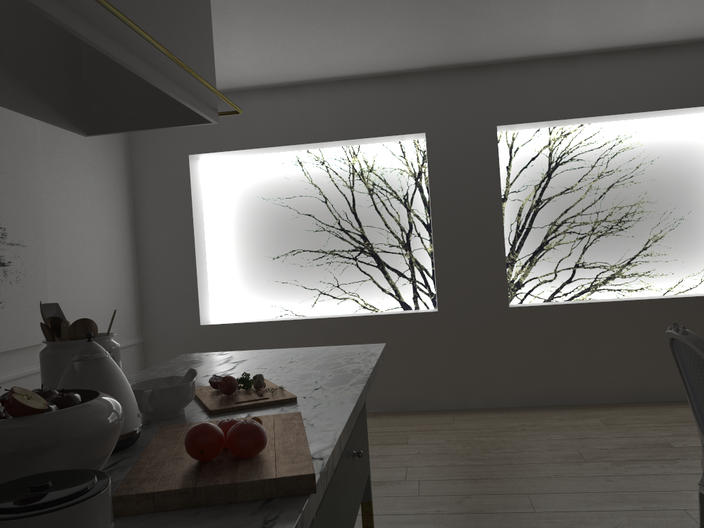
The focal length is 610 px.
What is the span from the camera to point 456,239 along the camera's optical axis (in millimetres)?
4262

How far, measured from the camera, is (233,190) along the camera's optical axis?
4.88 m

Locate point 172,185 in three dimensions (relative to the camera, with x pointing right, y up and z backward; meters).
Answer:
(-1.33, 0.58, -4.52)

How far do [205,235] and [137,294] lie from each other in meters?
0.73

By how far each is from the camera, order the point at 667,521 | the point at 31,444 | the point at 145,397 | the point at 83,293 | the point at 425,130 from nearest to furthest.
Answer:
the point at 31,444
the point at 145,397
the point at 667,521
the point at 83,293
the point at 425,130

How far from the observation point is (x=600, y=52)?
13.5 feet

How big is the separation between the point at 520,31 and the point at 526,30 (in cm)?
4

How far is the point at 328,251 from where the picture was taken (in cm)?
479

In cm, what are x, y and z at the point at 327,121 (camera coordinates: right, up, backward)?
(-17, 102, -437)

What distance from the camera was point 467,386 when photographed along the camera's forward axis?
14.0 ft

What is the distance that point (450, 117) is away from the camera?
14.0 feet

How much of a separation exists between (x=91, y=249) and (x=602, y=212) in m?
3.61

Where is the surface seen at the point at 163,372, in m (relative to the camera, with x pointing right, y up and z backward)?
(-0.66, -0.38, -2.14)

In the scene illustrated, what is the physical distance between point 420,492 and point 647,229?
2.85 metres

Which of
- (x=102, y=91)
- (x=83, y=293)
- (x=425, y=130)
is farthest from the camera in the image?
(x=425, y=130)

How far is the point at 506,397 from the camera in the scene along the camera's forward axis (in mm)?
4230

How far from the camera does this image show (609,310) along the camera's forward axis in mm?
4139

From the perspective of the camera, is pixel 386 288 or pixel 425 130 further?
pixel 386 288

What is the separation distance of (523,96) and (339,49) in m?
1.35

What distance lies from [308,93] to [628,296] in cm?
278

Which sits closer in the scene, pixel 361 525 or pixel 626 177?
pixel 361 525

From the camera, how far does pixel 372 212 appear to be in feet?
15.6

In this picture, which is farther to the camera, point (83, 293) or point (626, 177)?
point (626, 177)
